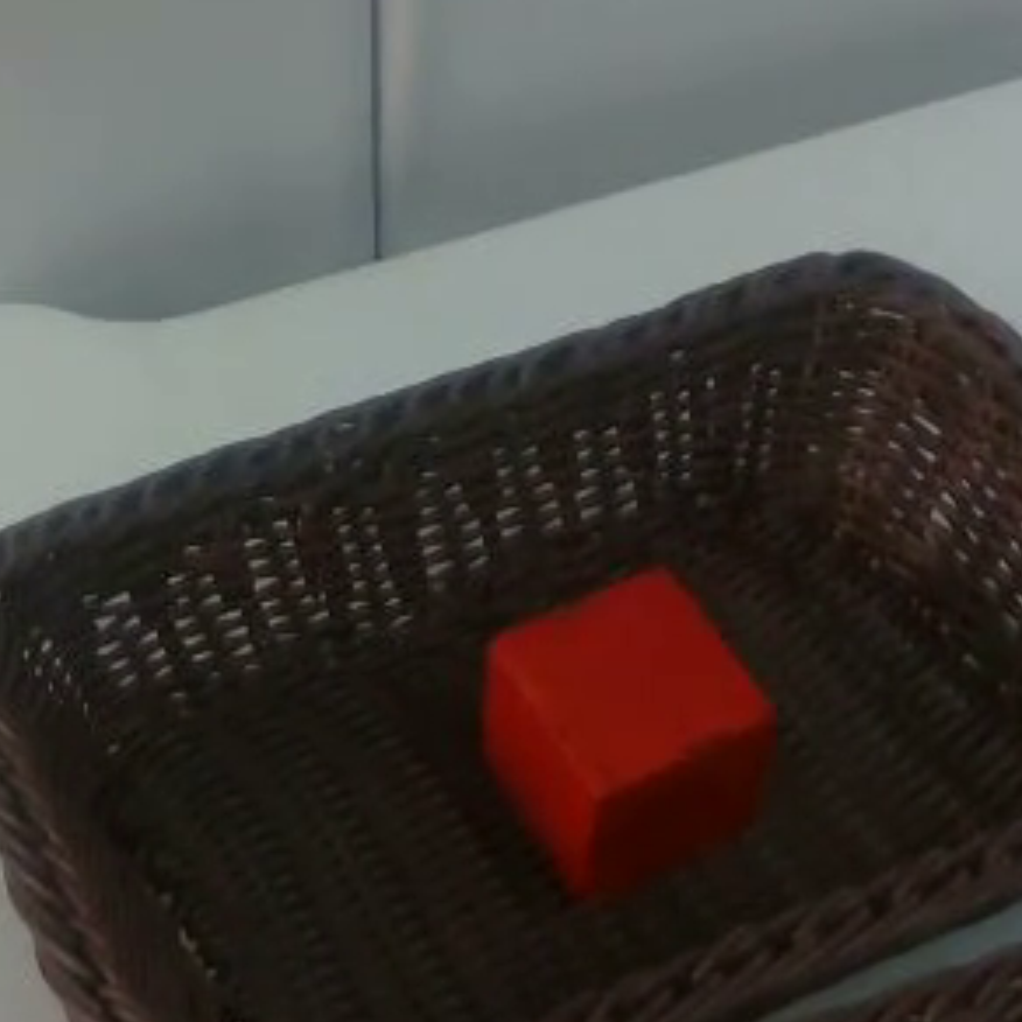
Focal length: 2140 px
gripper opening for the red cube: 6 centimetres
